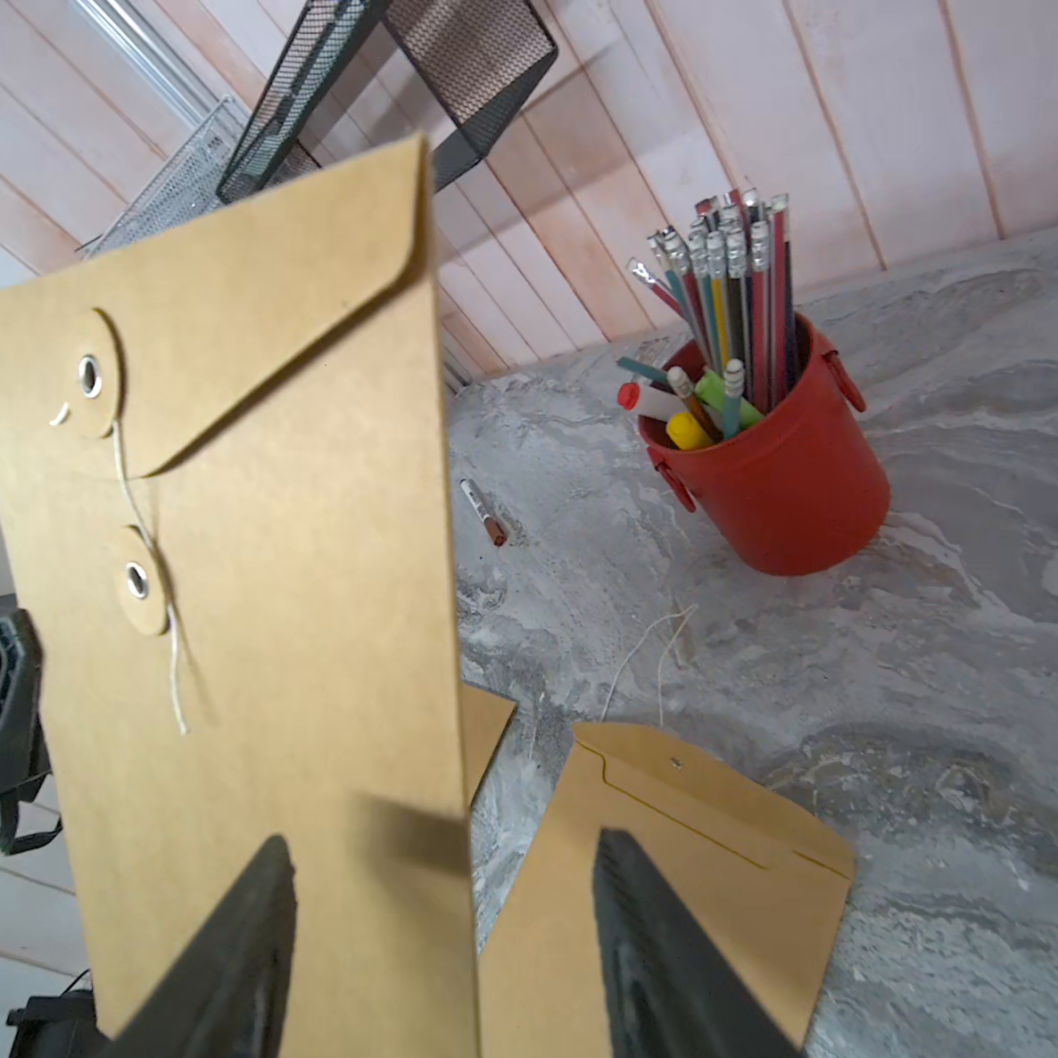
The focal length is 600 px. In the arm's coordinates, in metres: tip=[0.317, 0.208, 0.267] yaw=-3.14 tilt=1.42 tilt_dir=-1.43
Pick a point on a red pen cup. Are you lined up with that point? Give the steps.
Red pen cup: pixel (778, 483)
Where the gripper would land if lowered straight down: (461, 872)
Gap right in the image: about 0.070 m
Gap up in the image: about 0.220 m
Image right, in the arm's axes = (cos(yaw), sin(yaw)) = (cos(-3.14), sin(-3.14)) = (-1.000, -0.002)
Image up, in the arm's axes = (-sin(yaw), cos(yaw)) = (0.002, -1.000)
Move = gap right * image right + gap up * image up = 0.070 * (-1.000, -0.002) + 0.220 * (0.002, -1.000) = (-0.070, -0.220) m
Goal = tip + move = (0.317, 0.208) + (-0.070, -0.220) = (0.247, -0.012) m
Distance to move = sqrt((-0.070)^2 + (-0.220)^2) = 0.231 m
Lined up (within 0.02 m)? 0.231 >= 0.02, so no
